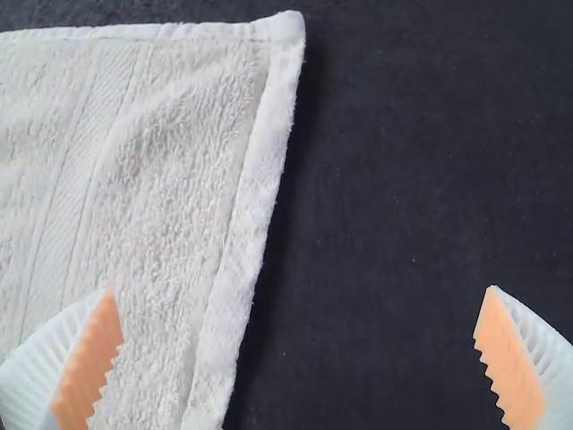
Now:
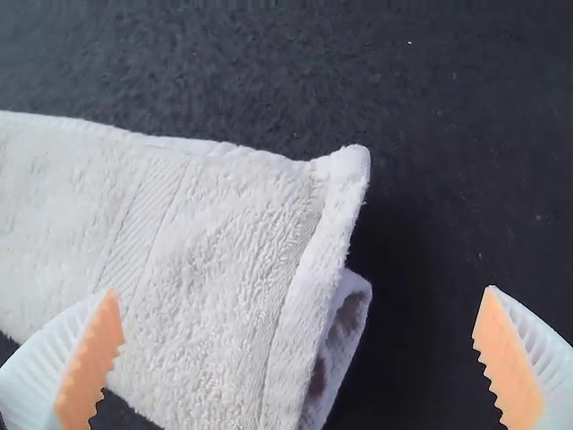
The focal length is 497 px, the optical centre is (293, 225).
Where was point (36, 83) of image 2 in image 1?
out of view
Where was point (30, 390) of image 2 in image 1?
on the gripper
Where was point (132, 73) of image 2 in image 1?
out of view
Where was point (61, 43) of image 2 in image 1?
out of view
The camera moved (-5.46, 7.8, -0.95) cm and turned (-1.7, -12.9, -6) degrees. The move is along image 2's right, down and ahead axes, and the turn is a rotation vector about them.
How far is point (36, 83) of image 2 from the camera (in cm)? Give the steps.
Same point in image 1: out of view, so can't triangulate
Estimated depth ≈ 23.2 cm
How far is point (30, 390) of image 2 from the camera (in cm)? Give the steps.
Same point in image 1: it moves with the camera, so can't triangulate
Estimated depth ≈ 8.4 cm
